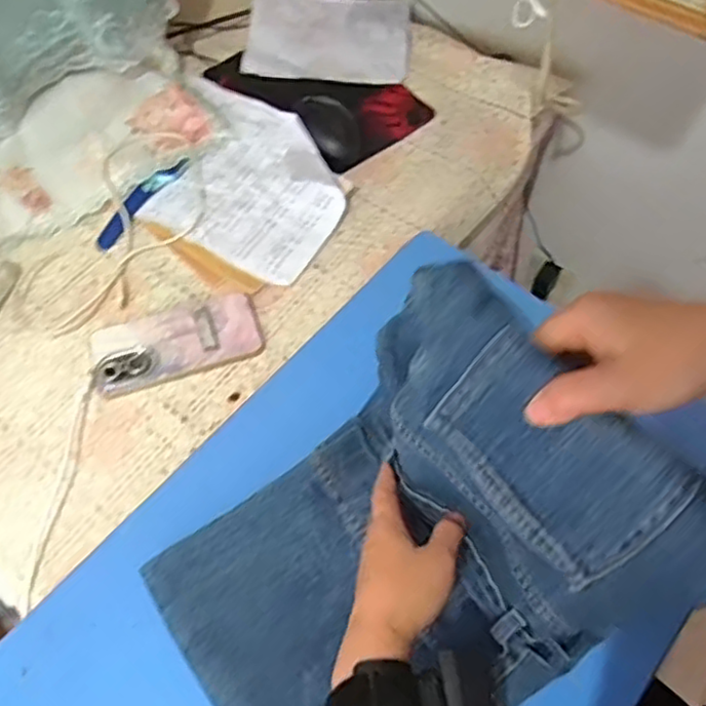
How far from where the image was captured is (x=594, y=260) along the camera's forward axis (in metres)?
1.085

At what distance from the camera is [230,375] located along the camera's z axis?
67.8 centimetres

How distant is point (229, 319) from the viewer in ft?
2.309

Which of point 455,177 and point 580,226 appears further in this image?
point 580,226

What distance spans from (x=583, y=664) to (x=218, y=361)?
41.2 centimetres

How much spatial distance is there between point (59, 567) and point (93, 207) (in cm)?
39.7

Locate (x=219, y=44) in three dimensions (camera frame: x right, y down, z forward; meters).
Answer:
(-0.182, -0.418, 0.939)

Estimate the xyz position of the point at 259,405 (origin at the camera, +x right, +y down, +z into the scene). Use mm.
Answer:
(-92, 52, 675)

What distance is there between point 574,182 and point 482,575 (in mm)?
689

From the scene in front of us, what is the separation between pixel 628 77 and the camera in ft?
2.738

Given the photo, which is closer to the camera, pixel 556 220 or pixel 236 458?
pixel 236 458

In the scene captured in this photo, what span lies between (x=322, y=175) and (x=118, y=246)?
0.783 feet

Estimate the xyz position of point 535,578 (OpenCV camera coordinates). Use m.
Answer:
(0.113, 0.140, 0.429)

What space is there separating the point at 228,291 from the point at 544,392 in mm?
447

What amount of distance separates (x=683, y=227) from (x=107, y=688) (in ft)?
2.980

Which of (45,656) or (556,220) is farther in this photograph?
(556,220)

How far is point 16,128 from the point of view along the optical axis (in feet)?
2.584

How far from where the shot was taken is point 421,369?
0.438 metres

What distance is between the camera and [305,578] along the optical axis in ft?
1.764

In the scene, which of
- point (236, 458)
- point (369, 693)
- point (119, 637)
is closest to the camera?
point (369, 693)

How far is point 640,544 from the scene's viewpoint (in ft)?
1.161

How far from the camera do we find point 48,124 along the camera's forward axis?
2.636 feet

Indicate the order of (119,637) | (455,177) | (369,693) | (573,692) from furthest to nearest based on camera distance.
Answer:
(455,177) > (119,637) > (573,692) > (369,693)
